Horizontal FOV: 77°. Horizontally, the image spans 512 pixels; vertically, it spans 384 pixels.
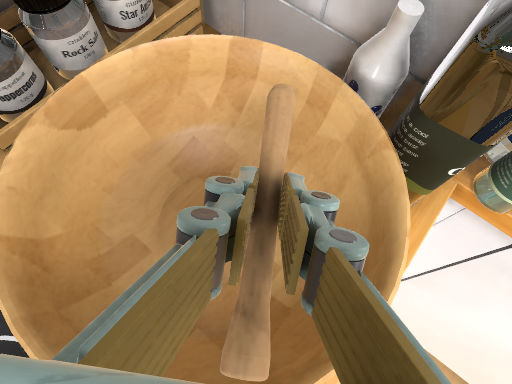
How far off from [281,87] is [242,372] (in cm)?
19.5

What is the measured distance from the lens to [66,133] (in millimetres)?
309

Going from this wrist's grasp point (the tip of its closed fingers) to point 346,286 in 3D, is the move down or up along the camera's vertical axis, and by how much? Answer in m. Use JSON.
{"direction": "down", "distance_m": 0.022}

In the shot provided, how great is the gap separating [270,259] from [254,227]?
2.3 cm

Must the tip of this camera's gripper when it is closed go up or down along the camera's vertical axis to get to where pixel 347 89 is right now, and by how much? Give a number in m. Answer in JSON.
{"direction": "up", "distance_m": 0.106}

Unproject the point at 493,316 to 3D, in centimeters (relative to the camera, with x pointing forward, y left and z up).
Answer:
(63.3, -47.0, -24.6)

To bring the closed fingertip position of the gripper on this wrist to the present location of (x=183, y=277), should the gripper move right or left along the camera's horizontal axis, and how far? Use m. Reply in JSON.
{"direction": "left", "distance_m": 0.028}

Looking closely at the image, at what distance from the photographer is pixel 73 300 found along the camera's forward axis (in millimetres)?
272

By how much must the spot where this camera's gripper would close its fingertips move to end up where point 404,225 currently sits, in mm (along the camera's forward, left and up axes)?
(55, -111, -20)

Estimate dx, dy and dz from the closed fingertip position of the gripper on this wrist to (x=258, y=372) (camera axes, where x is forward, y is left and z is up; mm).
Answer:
(-28, 6, -90)

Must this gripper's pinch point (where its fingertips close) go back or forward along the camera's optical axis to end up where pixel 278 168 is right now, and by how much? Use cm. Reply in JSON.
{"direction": "forward", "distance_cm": 2.4}

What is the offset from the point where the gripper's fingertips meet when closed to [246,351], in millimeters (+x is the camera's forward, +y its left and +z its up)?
(-26, 13, -79)

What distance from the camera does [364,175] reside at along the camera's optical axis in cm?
31.9

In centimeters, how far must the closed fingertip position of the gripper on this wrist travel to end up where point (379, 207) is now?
14.1

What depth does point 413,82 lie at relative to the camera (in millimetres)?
350

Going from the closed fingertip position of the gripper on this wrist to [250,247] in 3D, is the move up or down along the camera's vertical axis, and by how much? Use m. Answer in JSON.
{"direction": "down", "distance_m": 0.028}

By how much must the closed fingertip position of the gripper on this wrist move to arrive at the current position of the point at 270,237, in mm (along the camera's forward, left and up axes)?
(5, -1, -22)

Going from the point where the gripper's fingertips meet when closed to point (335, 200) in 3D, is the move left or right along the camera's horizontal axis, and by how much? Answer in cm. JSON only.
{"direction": "right", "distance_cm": 3.4}

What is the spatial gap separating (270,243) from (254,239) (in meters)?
0.010

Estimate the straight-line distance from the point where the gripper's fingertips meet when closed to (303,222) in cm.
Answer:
6.6
